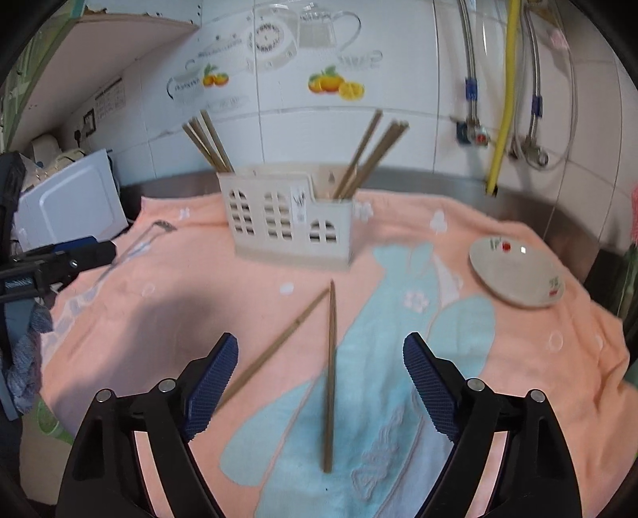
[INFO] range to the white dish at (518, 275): 31.1 cm.
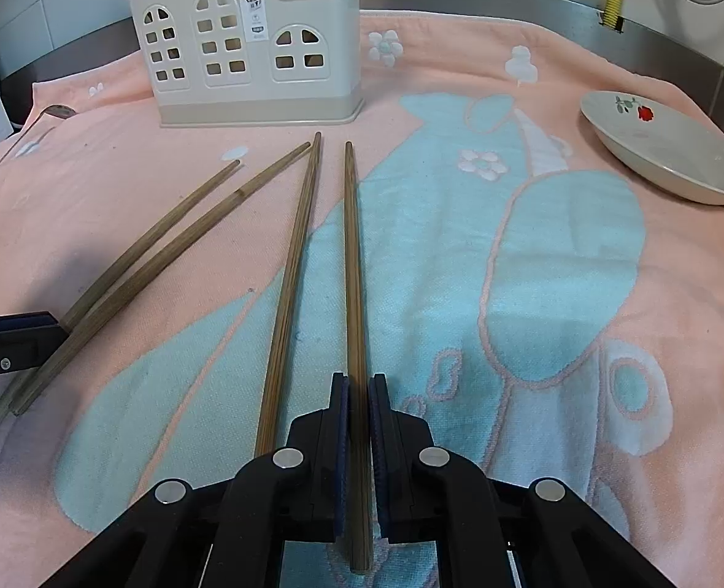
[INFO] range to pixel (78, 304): 15.1 cm.
